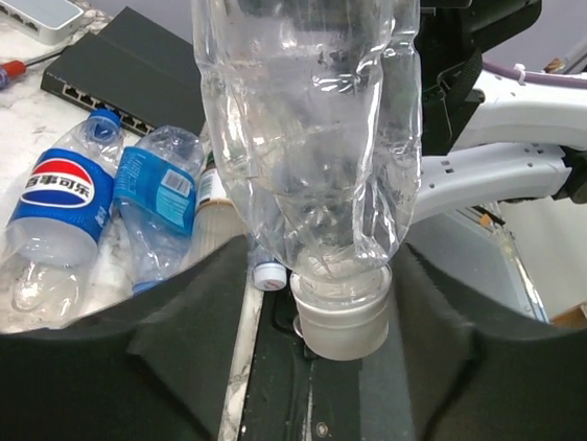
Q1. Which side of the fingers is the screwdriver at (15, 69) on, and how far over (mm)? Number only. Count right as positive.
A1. -303

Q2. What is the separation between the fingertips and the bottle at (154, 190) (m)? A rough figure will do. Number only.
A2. 0.29

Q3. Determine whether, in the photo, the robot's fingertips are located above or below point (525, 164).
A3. below

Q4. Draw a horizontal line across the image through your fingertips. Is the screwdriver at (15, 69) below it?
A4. no

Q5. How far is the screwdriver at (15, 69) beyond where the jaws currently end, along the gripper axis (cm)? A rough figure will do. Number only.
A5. 26

